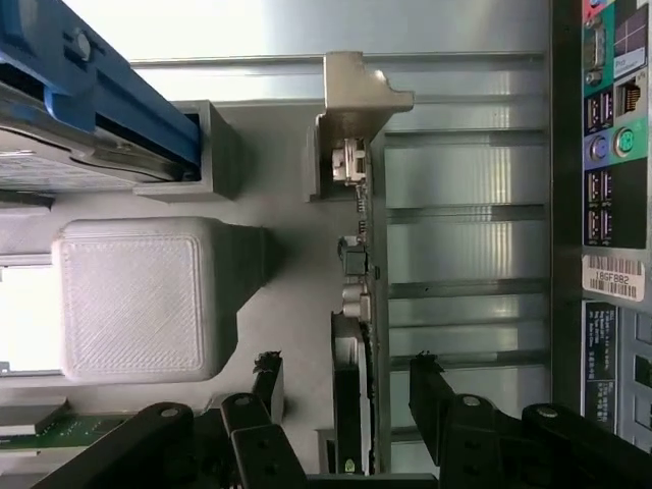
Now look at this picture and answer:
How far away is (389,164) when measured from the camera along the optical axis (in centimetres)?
21.0

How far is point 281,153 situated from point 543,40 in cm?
14.6

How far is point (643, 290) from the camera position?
0.531ft

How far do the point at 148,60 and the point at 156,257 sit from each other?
183mm

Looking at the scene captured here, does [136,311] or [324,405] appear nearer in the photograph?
[136,311]

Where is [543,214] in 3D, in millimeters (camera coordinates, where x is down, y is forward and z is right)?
(-18, 209, 115)

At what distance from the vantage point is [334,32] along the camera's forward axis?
205mm

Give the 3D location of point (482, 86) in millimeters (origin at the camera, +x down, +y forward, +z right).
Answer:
(-85, 207, 82)

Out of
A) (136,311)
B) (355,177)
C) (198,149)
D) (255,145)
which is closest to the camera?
(136,311)

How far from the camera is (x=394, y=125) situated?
208 mm

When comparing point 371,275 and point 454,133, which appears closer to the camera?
point 371,275

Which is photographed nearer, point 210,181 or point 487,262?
point 210,181

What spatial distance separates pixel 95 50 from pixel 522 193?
198 millimetres

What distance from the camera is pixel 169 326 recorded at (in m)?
0.066

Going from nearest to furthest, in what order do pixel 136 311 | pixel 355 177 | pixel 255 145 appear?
pixel 136 311, pixel 355 177, pixel 255 145

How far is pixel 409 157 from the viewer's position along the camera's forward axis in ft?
0.687

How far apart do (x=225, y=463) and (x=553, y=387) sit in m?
0.179

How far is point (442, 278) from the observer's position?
0.213 meters

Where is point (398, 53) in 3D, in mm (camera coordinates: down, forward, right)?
(-101, 206, 38)

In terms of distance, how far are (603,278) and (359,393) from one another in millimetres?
133

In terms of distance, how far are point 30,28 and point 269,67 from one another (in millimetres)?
156

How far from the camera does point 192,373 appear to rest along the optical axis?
67mm

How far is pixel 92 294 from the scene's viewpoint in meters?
0.065
